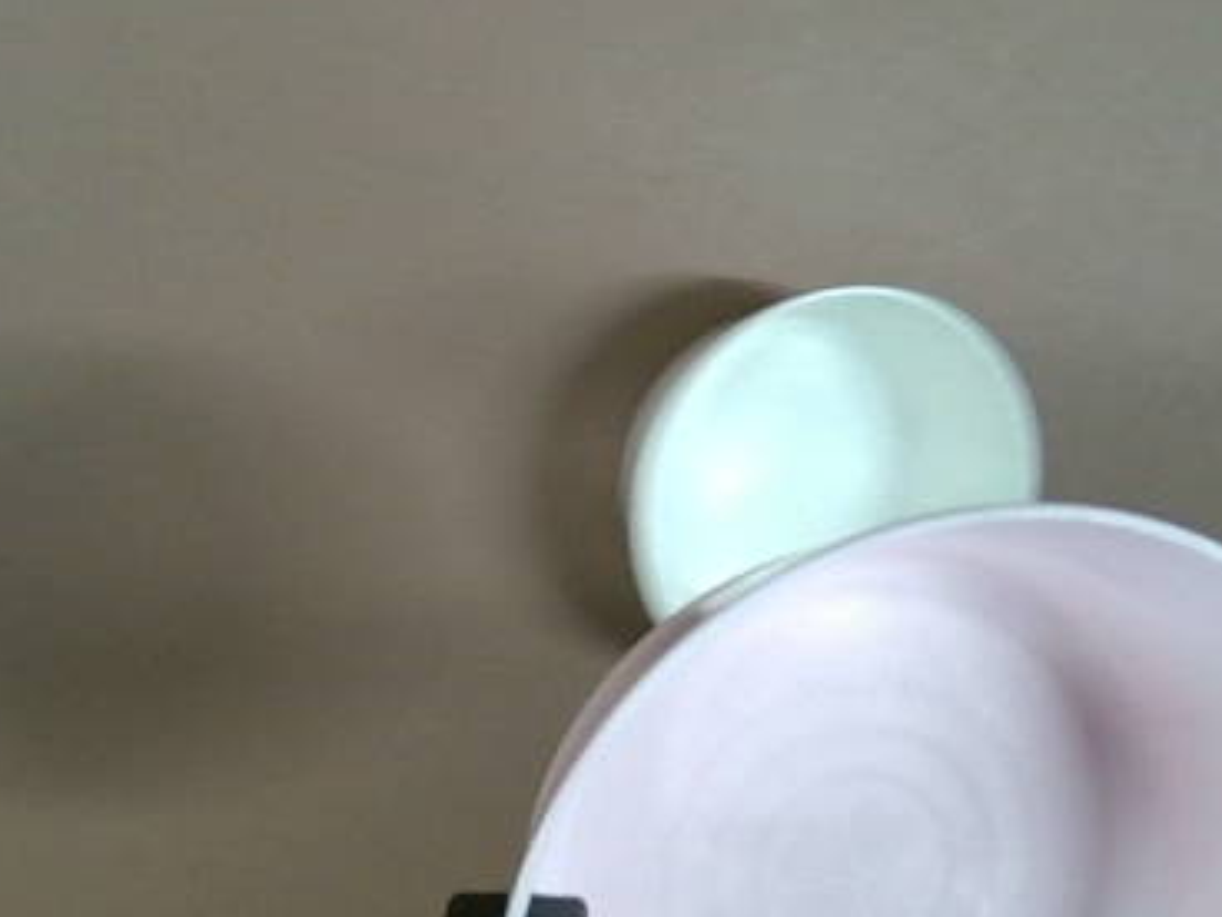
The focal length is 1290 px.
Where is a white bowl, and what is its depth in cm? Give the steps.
Location: (835, 436)
Endpoints: (625, 491), (1014, 366)
Span in pixels = sqrt((1014 - 625)^2 + (491 - 366)^2) = 409 px
True span: about 12.1 cm
Depth = focal length * true span / span in pixels = 1290 * 12.1 / 409 = 38.2 cm
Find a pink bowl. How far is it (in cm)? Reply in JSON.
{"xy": [1034, 888], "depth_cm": 19.0}
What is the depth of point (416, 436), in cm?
35.7
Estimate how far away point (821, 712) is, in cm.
18.1
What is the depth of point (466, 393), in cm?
35.8
